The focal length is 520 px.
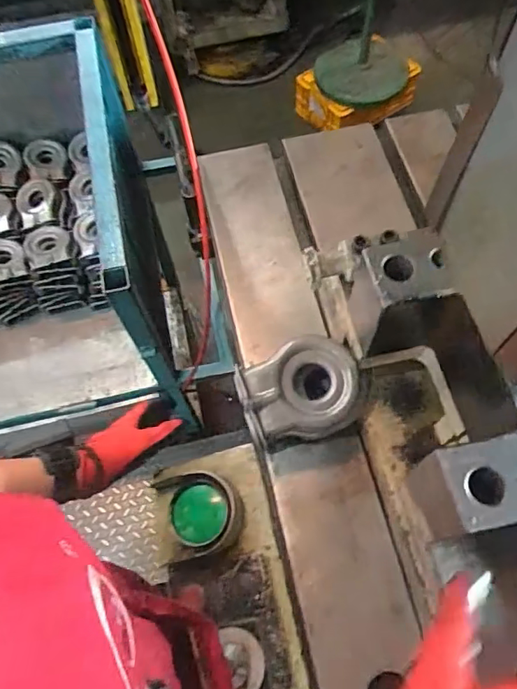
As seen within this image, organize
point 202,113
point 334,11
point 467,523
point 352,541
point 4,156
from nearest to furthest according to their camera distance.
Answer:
point 467,523, point 352,541, point 4,156, point 334,11, point 202,113

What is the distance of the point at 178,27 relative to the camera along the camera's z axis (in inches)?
76.95

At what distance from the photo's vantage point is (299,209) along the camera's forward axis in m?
0.826

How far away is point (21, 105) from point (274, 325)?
753 millimetres

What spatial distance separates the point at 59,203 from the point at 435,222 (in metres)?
0.967

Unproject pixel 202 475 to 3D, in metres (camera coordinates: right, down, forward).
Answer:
(-0.062, 0.146, 0.580)

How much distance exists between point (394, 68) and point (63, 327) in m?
1.712

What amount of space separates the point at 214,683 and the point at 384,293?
0.375 meters

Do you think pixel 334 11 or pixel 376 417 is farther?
pixel 334 11

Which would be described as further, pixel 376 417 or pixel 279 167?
pixel 279 167

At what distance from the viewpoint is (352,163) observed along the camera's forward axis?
0.777 m

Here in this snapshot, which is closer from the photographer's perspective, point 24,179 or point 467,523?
point 467,523

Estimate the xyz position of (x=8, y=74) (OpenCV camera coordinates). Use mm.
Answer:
(-466, -504, 972)

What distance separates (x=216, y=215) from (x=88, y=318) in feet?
1.561

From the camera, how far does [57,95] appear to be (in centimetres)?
101.6

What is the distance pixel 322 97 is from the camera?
2.020 metres

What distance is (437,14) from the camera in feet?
6.425

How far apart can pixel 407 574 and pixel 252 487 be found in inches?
7.25

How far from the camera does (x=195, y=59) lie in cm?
207.9

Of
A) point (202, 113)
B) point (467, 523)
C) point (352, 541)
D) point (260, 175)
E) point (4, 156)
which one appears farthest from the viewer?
point (202, 113)

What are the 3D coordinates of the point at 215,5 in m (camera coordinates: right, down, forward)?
(-0.158, -1.247, 1.919)

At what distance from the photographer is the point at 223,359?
1.092 metres

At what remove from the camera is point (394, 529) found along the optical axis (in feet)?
1.770
